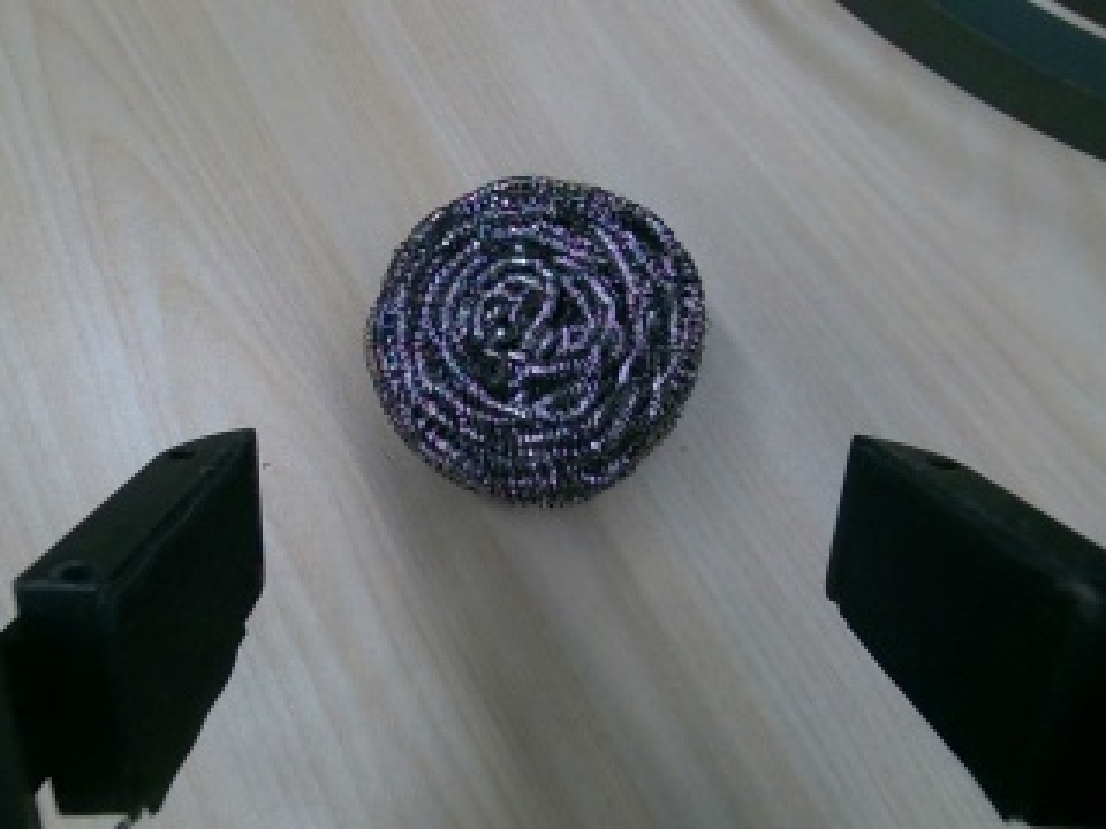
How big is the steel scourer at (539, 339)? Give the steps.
True size ≈ 5.6 cm
Opposite edges: (383, 288), (688, 389)
Size in the image = sqrt((688 - 383)^2 + (389 - 288)^2) = 321 px
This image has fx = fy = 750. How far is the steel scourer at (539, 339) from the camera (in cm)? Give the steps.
Depth = focal length * true size / size in the image = 750 * 5.6 / 321 = 13.1 cm
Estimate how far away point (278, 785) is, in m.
0.149
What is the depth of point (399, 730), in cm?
15.0
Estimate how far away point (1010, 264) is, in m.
0.163
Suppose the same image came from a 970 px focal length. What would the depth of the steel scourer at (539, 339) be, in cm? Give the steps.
Depth = focal length * true size / size in the image = 970 * 5.6 / 321 = 16.9 cm
